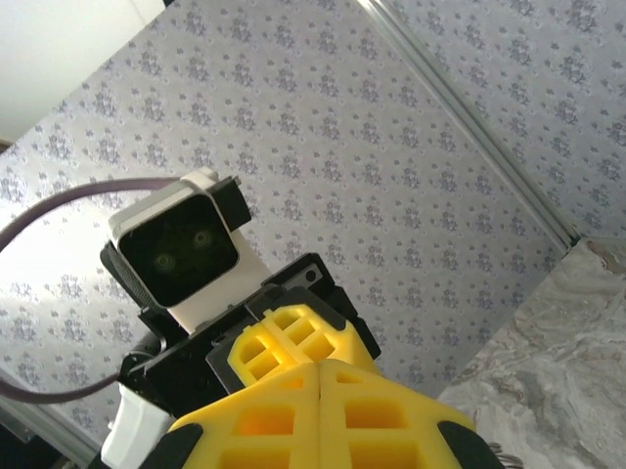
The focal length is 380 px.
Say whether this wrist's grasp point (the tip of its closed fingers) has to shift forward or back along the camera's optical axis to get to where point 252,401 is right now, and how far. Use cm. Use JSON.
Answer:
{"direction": "back", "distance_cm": 2.2}

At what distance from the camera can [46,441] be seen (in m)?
0.71

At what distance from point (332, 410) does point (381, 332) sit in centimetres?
80.0

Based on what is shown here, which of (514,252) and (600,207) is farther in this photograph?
(514,252)

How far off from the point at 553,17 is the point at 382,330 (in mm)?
627

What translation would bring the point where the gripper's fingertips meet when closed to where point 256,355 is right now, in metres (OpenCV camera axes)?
(-0.025, 0.014, 0.063)

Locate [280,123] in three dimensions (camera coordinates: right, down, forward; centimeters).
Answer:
(-6.9, -22.7, 77.6)

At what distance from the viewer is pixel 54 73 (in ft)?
7.67

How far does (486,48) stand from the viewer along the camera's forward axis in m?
0.67

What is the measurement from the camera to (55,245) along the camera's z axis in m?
0.72

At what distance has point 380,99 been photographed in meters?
0.81

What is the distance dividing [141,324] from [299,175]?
0.43 metres

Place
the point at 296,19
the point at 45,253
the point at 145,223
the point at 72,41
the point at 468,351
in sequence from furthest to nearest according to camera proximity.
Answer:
the point at 72,41 > the point at 468,351 > the point at 296,19 > the point at 45,253 > the point at 145,223

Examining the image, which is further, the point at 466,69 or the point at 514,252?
the point at 514,252

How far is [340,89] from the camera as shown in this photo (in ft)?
2.60

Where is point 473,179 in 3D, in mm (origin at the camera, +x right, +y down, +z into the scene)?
(357, -125, 851)

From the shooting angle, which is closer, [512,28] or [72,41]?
[512,28]

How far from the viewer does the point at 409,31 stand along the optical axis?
0.78 m

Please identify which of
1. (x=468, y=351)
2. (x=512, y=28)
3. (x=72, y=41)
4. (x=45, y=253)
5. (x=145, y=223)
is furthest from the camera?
(x=72, y=41)

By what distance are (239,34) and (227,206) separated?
2.308ft

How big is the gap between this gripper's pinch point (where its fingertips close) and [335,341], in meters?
0.05

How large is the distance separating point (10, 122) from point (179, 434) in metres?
3.05

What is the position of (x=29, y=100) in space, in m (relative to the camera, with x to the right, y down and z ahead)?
(-1.764, -0.837, 2.344)

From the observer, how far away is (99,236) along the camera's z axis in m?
0.73

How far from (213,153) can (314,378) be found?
731mm

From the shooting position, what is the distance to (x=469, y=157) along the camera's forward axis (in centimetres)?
84.6

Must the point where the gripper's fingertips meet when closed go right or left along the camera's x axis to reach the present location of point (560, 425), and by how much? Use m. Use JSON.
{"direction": "right", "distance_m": 0.366}
